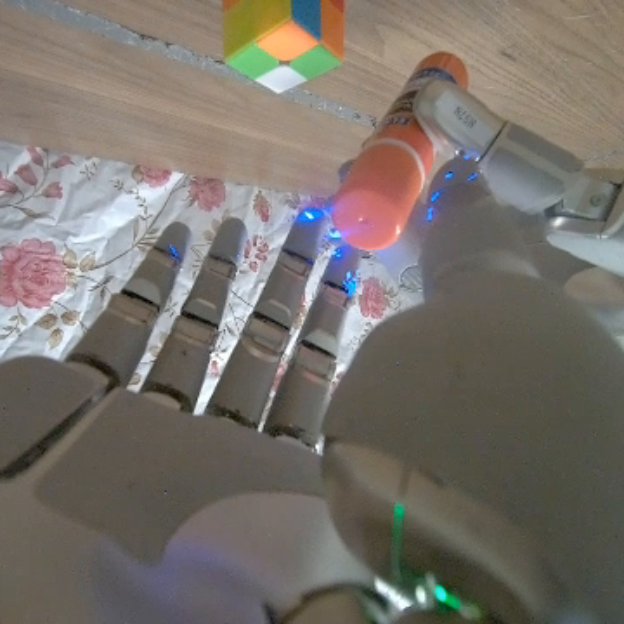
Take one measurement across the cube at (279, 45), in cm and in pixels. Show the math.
Physical span: about 6.4 cm
Opposite edges: (224, 45), (342, 45)
Span in the image = 342 - 224 = 118 px
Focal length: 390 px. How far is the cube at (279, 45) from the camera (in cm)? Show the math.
Distance = focal length * physical span / span in the image = 390 * 6.4 / 118 = 21.2 cm
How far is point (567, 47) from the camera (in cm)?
29.3
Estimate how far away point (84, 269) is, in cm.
50.6
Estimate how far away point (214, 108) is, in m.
0.378
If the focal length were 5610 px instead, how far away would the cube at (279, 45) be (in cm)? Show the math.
Distance = focal length * physical span / span in the image = 5610 * 6.4 / 118 = 304.3 cm
